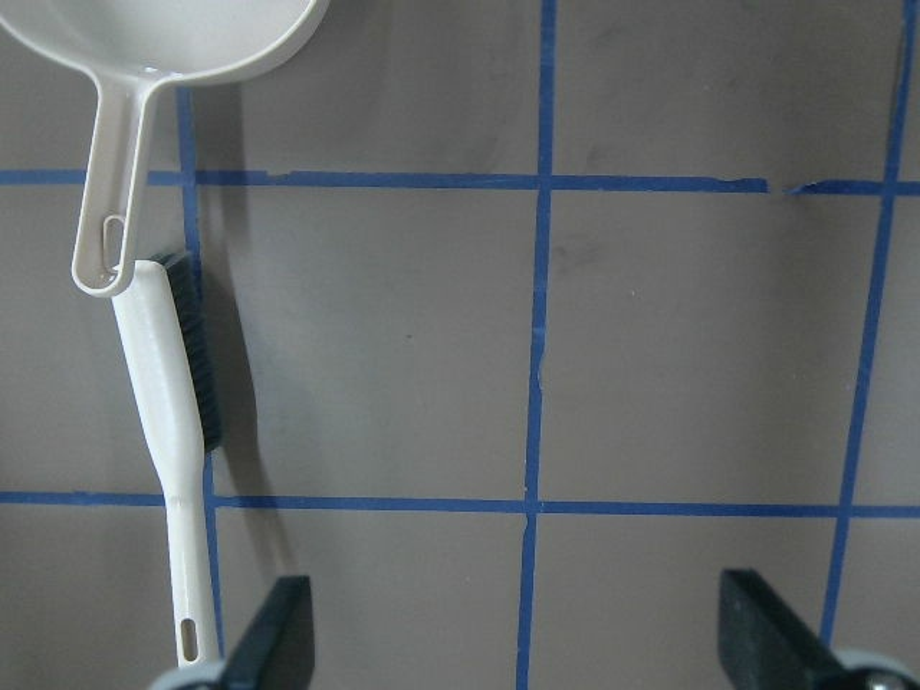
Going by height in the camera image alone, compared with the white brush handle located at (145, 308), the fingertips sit lower.
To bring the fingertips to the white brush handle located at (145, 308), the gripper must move 212 mm left, 57 mm up and 264 mm forward.
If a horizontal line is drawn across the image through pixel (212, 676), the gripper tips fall above it.
